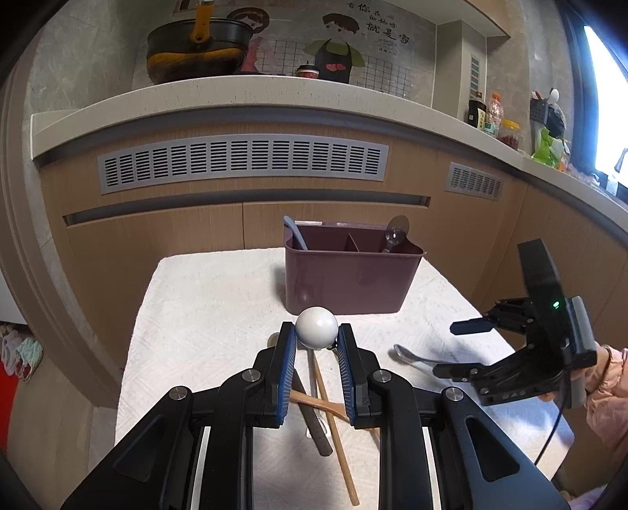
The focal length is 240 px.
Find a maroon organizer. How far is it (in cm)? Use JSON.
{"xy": [343, 273], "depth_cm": 29.9}
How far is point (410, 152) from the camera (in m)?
0.458
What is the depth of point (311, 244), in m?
0.352
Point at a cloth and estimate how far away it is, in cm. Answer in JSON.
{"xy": [210, 310], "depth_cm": 31.5}
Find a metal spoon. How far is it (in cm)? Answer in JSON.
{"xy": [397, 227], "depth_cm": 34.8}
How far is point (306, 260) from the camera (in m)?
0.283
